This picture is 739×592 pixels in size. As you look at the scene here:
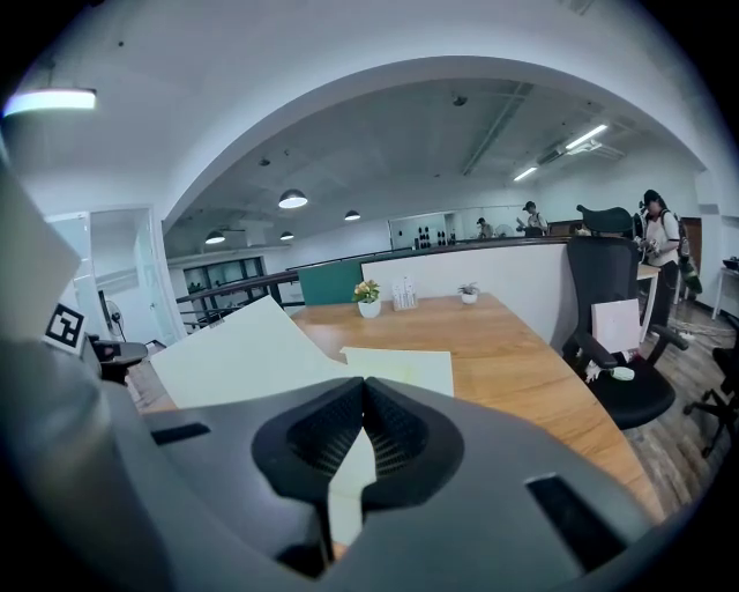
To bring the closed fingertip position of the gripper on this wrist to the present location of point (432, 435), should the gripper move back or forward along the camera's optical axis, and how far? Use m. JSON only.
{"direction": "back", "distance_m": 0.056}

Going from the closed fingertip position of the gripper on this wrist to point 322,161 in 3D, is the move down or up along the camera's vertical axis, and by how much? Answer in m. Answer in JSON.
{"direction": "up", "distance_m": 3.107}

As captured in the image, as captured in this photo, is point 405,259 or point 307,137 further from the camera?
point 307,137

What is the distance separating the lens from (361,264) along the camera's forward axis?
0.838 m

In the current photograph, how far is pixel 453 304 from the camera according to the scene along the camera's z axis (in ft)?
2.187

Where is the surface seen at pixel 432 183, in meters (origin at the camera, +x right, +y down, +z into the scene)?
(2.103, -3.471, 4.865)

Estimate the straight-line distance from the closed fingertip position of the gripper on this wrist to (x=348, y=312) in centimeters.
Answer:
69.6

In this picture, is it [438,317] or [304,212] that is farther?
[304,212]

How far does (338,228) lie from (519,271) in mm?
5776

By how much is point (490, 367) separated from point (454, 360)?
81 millimetres

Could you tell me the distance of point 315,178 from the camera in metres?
4.176

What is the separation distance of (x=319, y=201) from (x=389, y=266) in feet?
19.500

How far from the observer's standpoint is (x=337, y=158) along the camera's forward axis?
11.523ft

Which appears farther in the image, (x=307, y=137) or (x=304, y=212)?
(x=304, y=212)

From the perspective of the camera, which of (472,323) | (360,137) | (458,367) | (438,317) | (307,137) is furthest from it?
(360,137)

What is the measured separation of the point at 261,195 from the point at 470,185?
21.013 ft

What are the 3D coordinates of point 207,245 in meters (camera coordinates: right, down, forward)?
(-4.892, -1.405, 4.131)

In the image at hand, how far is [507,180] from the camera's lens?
426.2 centimetres

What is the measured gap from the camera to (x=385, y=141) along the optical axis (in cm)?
308.6

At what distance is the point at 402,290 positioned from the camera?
27.86 inches

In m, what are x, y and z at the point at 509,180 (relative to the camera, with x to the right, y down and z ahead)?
(4.764, -3.686, 4.234)

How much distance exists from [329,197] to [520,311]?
6.192 metres

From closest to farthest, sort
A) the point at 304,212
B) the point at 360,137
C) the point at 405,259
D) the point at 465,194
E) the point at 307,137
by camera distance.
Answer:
the point at 405,259
the point at 307,137
the point at 360,137
the point at 465,194
the point at 304,212

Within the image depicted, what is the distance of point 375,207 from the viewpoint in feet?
17.654

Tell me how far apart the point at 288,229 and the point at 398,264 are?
21.473 ft

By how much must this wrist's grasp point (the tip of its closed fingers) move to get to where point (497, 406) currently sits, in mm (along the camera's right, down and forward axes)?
(223, 137, 110)

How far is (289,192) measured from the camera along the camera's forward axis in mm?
2511
